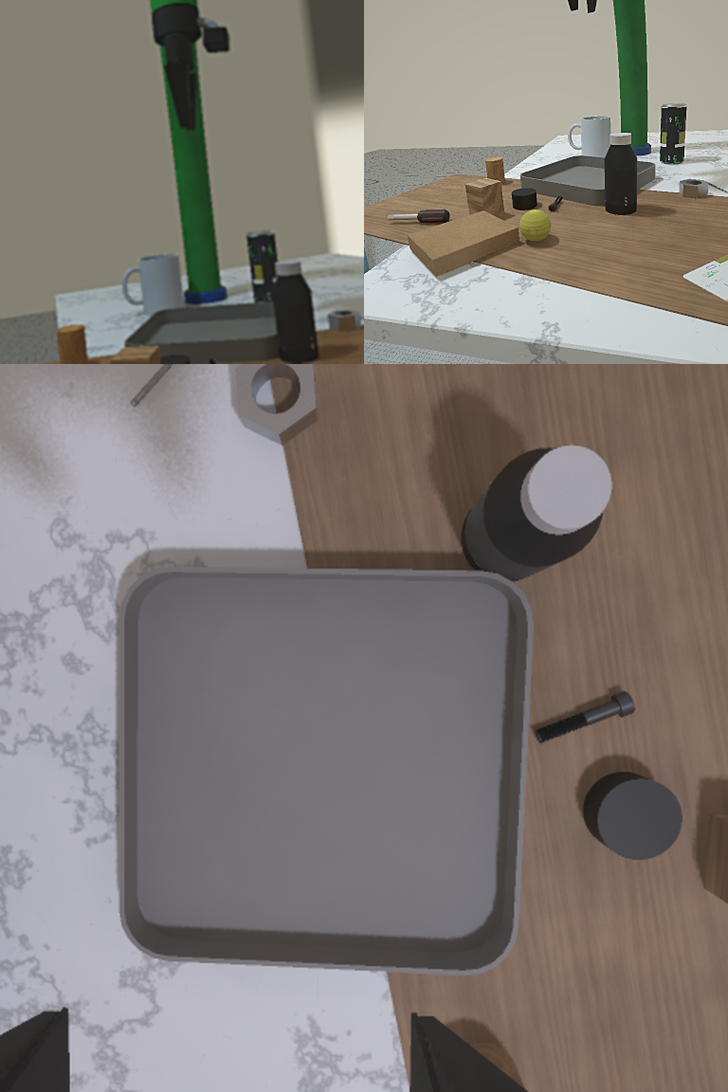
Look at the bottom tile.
**If you want to line up with the tray, is it a left or a right move?**
right

**How far apart are the jaw tips and the nut?**
approx. 33.5 cm

**How much should the hand move in the plane normal to the approach direction to point right at the bottle?**
right by 9.3 cm; up by 11.2 cm

**tcp to the bottle along the approach axis, how far**
approx. 18.7 cm

**What vertical jog, in the gripper's frame, puts the fingertips in line with the tray?**
up by 0.1 cm

**Say whether the arm needs to shift left or right to align with the cylinder near (633, 815).**
right

